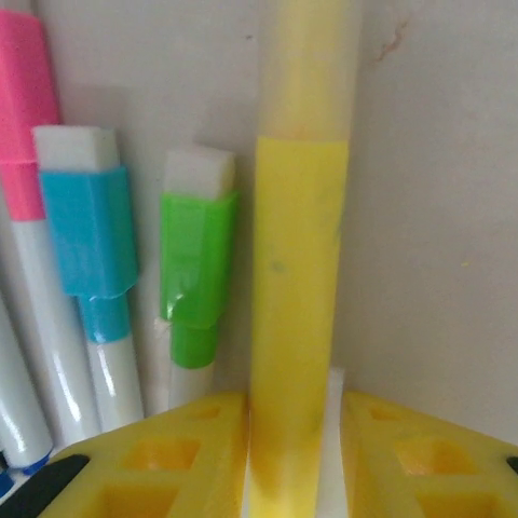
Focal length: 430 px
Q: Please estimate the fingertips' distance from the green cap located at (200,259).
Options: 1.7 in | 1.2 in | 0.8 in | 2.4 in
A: 1.7 in
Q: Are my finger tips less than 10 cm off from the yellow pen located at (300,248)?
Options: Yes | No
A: Yes
